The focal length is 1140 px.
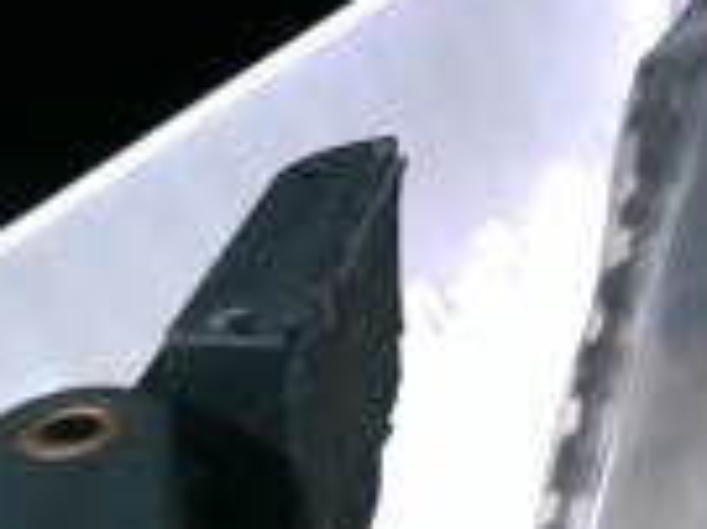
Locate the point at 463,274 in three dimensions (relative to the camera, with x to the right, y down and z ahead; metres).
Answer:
(0.030, 0.003, 0.305)

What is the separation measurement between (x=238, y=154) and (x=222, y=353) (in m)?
0.198

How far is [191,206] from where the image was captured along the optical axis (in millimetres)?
267

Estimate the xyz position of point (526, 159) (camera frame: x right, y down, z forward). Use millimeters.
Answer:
(47, -29, 307)

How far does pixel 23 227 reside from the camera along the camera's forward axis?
253 mm

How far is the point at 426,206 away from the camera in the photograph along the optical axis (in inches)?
11.75

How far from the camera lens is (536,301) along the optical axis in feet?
0.975

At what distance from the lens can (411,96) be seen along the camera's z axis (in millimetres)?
284

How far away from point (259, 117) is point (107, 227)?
0.041 metres

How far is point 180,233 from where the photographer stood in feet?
0.879

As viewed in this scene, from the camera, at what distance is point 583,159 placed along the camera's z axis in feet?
1.023

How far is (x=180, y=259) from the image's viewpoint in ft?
0.887

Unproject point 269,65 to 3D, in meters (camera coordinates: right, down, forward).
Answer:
(-0.019, -0.046, 0.265)

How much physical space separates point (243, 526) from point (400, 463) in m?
0.207

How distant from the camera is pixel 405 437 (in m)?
0.286

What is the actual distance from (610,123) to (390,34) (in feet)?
0.241
